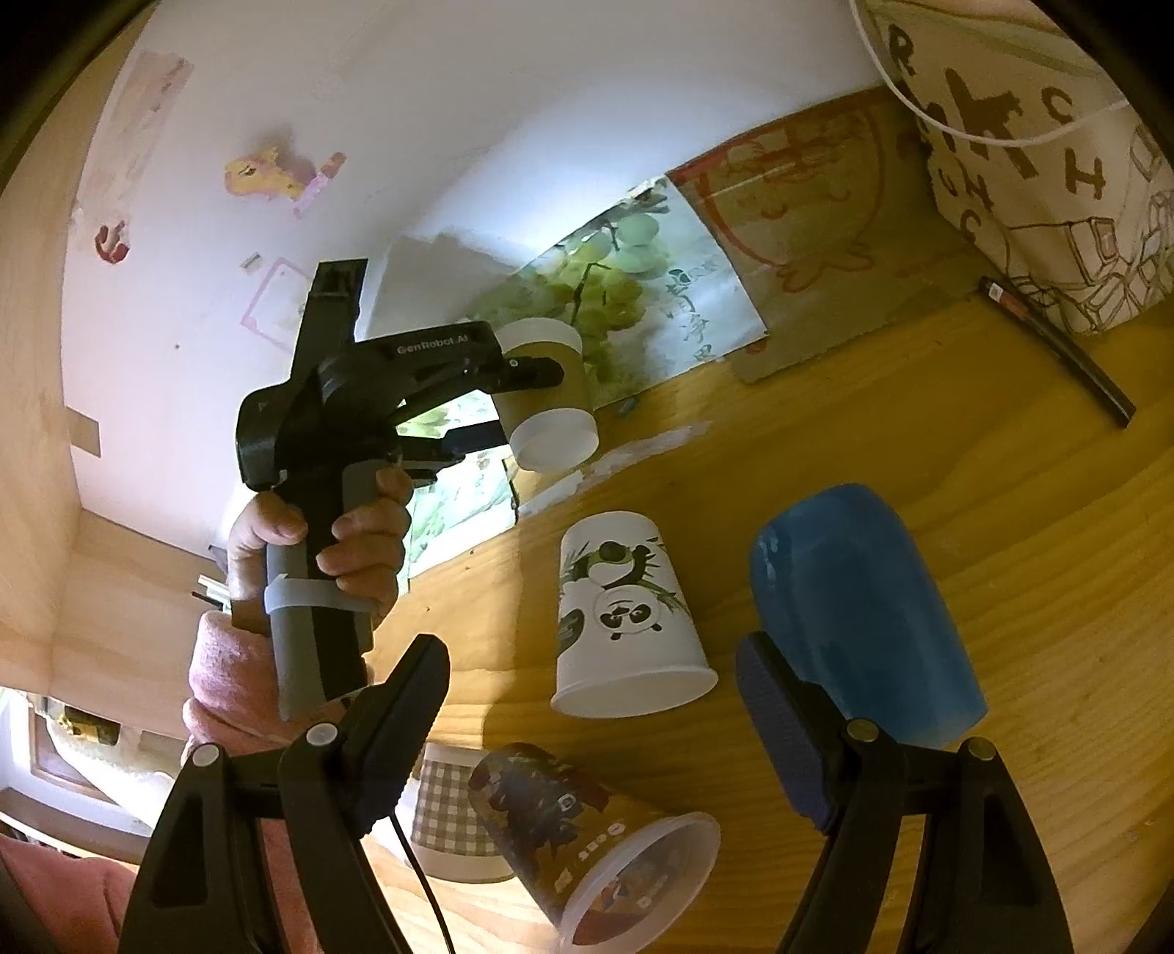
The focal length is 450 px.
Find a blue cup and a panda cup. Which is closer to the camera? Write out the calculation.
Blue cup: at (845, 594), depth ≈ 13.2 cm
Panda cup: at (629, 647), depth ≈ 17.0 cm
Depths: 13.2 < 17.0
Closer to the camera: blue cup
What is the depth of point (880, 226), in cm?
21.0
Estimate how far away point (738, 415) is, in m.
0.246
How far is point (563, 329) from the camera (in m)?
0.271
